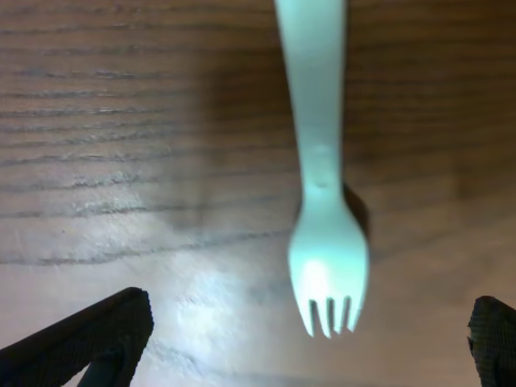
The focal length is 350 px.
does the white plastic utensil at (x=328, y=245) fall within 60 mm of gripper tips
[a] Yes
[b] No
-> a
